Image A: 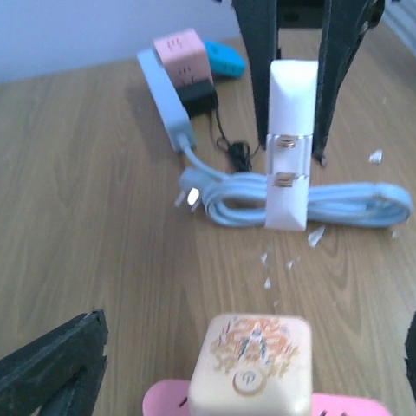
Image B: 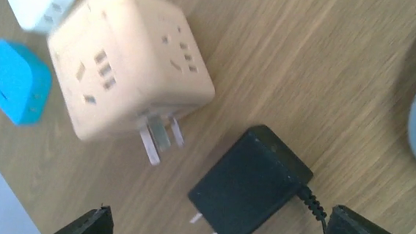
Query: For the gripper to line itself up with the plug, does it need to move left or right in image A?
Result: Right.
